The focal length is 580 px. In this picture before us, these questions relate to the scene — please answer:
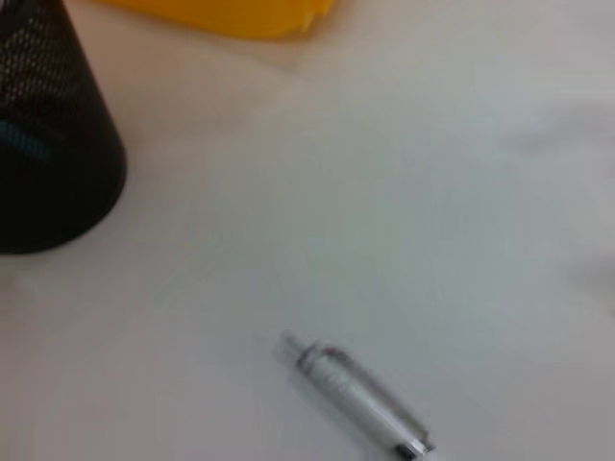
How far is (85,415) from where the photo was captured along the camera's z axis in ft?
0.68

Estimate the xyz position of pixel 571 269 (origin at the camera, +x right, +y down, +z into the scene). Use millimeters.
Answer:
(108, 15, 236)

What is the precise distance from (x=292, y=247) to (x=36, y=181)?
9.7cm

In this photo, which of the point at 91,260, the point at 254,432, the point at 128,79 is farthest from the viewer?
the point at 128,79

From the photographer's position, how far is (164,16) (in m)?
0.29

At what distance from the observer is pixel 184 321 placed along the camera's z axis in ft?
0.73

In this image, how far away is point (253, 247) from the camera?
0.784ft

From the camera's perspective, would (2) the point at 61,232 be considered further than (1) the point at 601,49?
No

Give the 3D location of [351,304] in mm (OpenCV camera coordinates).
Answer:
(19, 28, 227)

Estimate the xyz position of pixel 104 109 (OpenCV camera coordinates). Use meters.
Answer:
(-0.074, -0.046, 0.222)

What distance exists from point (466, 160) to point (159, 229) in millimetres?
137

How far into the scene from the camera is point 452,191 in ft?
0.83

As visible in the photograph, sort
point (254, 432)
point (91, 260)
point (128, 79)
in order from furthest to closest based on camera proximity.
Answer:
point (128, 79)
point (91, 260)
point (254, 432)

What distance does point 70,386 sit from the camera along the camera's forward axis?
0.21 meters

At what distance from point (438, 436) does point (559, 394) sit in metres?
0.05

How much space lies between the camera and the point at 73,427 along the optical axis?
20.4cm

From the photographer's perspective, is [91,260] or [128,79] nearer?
[91,260]

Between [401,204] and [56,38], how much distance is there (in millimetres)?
144

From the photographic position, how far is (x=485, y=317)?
0.738 ft

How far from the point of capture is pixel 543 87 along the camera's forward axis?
284 millimetres
